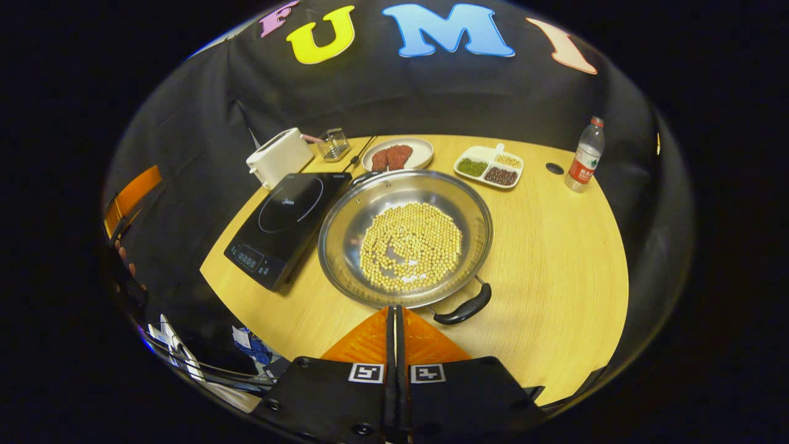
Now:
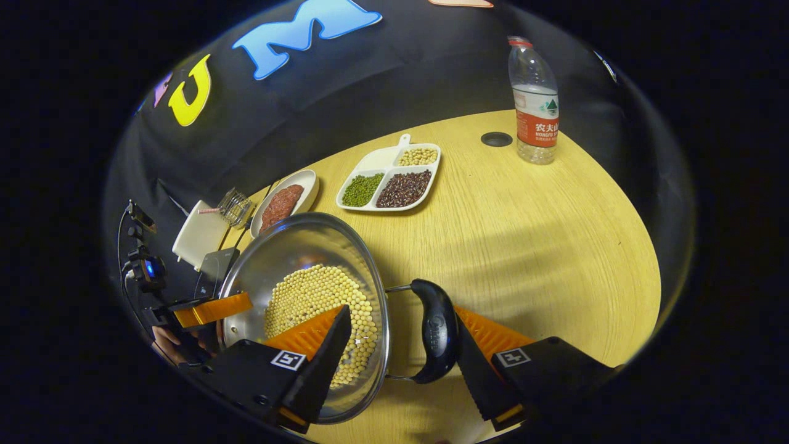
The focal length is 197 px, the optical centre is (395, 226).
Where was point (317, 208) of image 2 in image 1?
[430, 168]
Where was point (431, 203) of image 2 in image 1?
[515, 189]
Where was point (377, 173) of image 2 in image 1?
[482, 161]
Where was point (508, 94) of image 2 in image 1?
[574, 144]
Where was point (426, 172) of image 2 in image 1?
[514, 173]
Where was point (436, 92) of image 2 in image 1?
[528, 122]
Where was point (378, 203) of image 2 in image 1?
[485, 179]
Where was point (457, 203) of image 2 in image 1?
[528, 195]
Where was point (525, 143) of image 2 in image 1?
[571, 177]
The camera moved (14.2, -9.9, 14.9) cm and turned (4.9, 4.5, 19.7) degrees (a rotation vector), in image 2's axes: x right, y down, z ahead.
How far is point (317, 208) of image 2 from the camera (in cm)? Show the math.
Same point in image 1: (430, 168)
Lens distortion: too large to triangulate
Estimated depth ≈ 34.9 cm
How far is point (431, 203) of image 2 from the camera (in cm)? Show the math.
Same point in image 1: (515, 189)
Lens distortion: too large to triangulate
Estimated depth ≈ 24.4 cm
